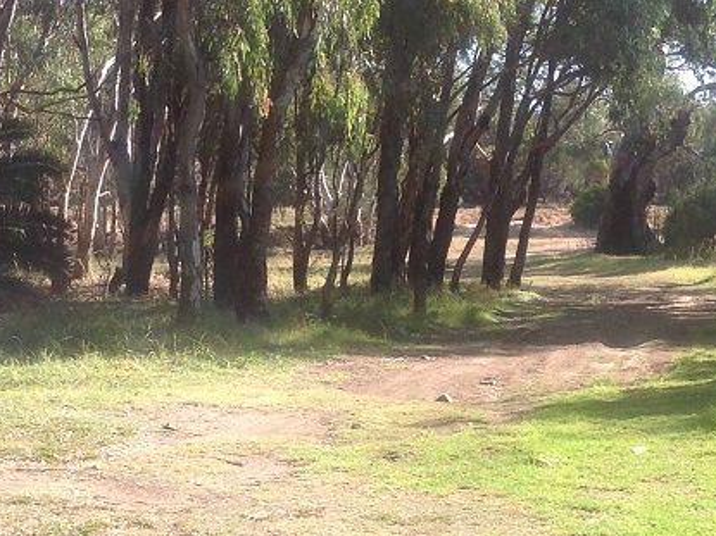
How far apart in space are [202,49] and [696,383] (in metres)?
7.56

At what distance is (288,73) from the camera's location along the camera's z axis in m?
17.8

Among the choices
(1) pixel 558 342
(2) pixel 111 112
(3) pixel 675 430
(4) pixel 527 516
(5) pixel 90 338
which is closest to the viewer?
(4) pixel 527 516

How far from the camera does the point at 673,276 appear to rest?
35527 millimetres

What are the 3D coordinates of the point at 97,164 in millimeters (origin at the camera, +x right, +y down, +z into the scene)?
(-6285, -2505, 33798)

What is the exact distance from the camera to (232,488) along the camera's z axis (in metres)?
8.70

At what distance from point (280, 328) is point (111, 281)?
7.32m

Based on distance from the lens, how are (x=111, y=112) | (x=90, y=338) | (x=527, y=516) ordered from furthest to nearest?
(x=111, y=112), (x=90, y=338), (x=527, y=516)

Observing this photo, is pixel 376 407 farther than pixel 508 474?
Yes

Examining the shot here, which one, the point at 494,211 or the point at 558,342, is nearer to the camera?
the point at 558,342

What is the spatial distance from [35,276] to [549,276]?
19287 millimetres

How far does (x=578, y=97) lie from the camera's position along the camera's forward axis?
99.9 feet

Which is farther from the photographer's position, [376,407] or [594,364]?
[594,364]

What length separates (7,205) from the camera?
20.7 m

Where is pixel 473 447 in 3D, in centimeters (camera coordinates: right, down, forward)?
(83, 129, 1024)

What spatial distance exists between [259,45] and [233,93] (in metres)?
0.71

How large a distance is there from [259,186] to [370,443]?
8.53 meters

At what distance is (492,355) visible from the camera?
58.6 feet

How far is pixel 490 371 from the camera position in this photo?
15.7 m

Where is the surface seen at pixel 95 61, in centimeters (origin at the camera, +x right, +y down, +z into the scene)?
(-648, -513, 3464)

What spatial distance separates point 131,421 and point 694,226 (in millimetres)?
33912

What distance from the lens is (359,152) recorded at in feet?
77.2

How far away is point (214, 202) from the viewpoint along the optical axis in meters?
22.6
